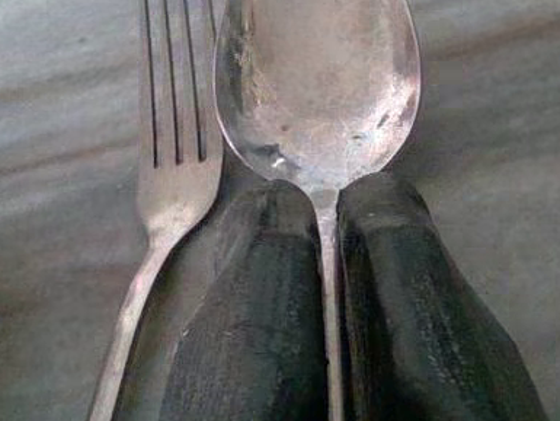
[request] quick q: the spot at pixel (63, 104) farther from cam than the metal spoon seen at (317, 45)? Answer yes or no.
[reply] Yes
